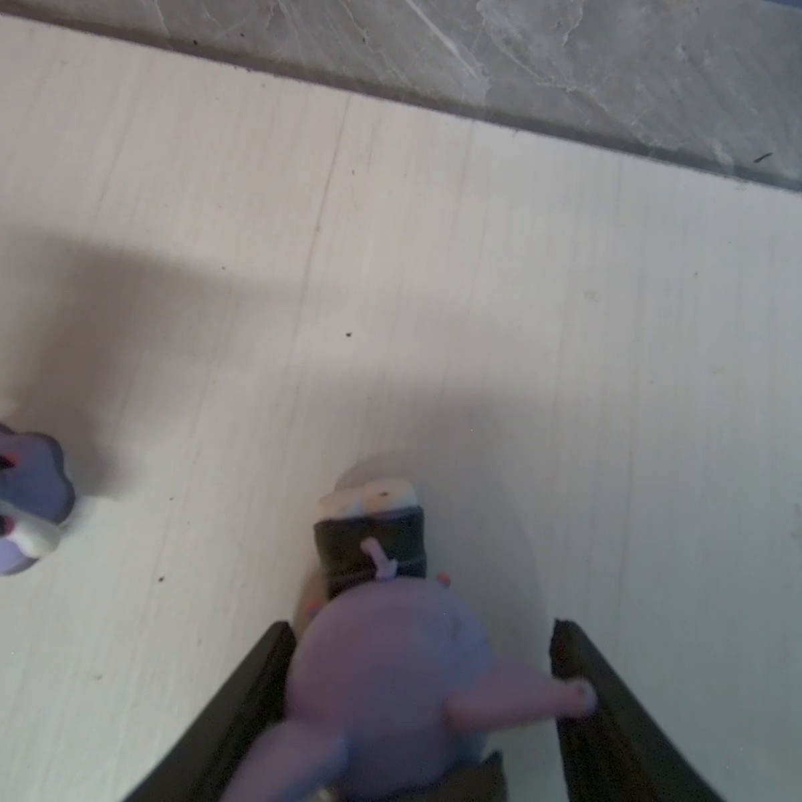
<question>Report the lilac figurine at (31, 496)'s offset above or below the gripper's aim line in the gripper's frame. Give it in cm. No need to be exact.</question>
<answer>up by 3 cm</answer>
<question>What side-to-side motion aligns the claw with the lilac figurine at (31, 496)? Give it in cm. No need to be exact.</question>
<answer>left by 8 cm</answer>
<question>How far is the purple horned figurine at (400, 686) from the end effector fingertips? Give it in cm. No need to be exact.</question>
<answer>3 cm</answer>
